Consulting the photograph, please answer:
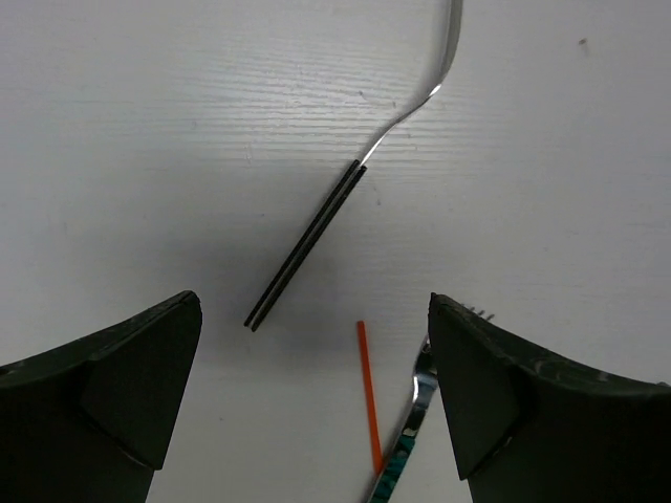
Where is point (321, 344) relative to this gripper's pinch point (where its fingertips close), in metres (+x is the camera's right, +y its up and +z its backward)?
(0.002, -0.038, -0.103)

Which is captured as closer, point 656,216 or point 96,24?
point 96,24

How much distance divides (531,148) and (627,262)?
9.8cm

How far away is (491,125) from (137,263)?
8.38 inches

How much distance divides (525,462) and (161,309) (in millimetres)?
101

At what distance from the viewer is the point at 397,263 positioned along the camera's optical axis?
0.243 m

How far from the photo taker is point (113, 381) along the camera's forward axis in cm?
9.1

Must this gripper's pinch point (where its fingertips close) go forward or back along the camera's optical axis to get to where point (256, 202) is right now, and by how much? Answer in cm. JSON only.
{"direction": "forward", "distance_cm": 7.9}

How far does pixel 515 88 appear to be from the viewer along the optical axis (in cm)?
22.2

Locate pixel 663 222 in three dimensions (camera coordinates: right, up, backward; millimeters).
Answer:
(204, 20, -247)

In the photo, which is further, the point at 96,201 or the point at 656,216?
the point at 656,216

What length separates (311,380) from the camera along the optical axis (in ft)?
0.848

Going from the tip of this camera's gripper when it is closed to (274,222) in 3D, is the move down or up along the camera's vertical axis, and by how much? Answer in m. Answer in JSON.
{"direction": "up", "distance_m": 0.035}

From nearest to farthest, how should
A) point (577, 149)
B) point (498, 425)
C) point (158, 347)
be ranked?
point (498, 425) < point (158, 347) < point (577, 149)

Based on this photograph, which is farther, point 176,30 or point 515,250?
point 515,250

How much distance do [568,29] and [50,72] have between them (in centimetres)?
27.0

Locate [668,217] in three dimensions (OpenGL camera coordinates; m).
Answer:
(0.206, 0.023, -0.246)

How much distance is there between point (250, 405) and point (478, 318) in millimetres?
188

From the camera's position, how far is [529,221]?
0.242 m

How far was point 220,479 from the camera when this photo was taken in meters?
0.273

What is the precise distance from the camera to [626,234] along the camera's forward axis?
247 mm

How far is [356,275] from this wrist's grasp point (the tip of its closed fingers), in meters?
0.096

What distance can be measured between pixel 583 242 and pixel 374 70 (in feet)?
0.528

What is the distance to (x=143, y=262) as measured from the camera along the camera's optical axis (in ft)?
0.765

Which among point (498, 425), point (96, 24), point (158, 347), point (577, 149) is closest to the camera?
point (498, 425)

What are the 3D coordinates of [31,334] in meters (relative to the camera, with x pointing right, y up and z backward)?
(-0.174, -0.047, -0.240)

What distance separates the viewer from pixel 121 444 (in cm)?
9.4
